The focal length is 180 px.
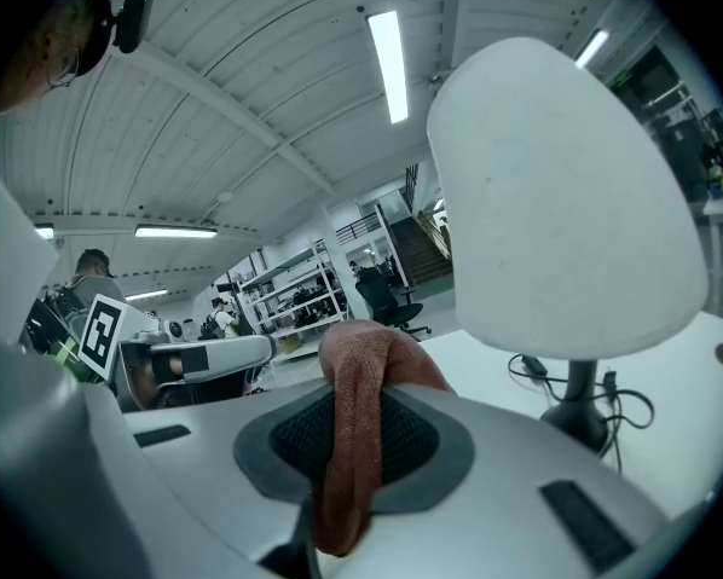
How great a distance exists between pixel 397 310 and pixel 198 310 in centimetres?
562.1

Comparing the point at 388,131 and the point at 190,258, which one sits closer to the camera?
the point at 388,131

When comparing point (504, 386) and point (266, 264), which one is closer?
point (504, 386)

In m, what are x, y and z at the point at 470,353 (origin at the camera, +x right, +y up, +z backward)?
(0.272, -0.159, -0.400)

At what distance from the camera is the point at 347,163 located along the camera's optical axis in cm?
266.8

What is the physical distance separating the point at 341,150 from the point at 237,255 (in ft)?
10.974

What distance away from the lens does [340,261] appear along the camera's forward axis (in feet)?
10.622

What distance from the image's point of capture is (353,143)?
87.01 inches

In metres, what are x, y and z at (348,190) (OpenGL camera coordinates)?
(-0.227, 1.817, -3.083)

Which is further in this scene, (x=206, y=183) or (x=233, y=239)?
(x=233, y=239)

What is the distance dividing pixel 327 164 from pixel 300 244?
3097 mm

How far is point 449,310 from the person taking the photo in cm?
280.9

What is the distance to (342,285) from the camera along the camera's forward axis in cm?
324.7

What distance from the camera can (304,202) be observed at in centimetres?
325.4

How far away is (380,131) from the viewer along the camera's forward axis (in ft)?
6.876

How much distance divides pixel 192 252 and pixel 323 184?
2.992m

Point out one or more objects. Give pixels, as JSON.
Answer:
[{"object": "shade", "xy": [562, 201]}]

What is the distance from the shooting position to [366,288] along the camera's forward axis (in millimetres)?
2416
